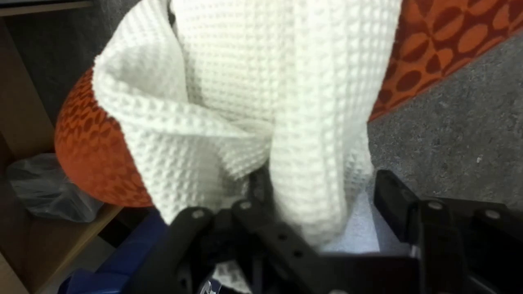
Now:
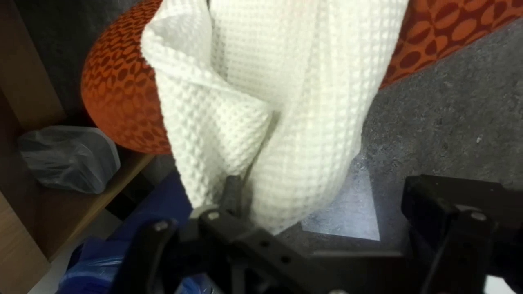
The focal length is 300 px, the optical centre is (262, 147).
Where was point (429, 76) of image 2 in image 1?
[423, 97]
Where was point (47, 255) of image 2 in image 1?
[31, 289]
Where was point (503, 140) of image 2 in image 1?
[503, 159]
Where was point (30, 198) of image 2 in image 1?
[18, 229]
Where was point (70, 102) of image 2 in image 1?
hidden
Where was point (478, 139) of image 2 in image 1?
[478, 159]
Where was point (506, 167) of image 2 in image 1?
[509, 187]
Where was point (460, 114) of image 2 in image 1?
[458, 134]
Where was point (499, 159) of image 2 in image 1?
[501, 180]
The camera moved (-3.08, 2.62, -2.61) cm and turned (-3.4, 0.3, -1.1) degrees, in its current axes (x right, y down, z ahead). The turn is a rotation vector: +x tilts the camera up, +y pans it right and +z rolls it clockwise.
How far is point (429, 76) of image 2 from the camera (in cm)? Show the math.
In image 1: (423, 97)
Lens distortion: small
With the camera's turn undone = (423, 97) rotated by (3.4, -0.3, 1.1) degrees = (424, 82)
Shift in y = 82 - 76 = 6 px, too small to triangulate
Depth ~ 107.4 cm
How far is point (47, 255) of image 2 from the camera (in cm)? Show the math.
In image 1: (31, 289)
Lens distortion: small
With the camera's turn undone = (31, 289) rotated by (3.4, -0.3, 1.1) degrees = (32, 264)
Shift in x = 32 - 47 = -15 px
Pixels from centre = 32 - 262 = -230 px
Depth = (focal length * move right - pixels from centre * move ahead) / shift = (300 * (-3.08) - (-230) * (-2.61)) / (-15) = (-924 - 600.3) / (-15) = -1524.3 / (-15) = 101.6 cm
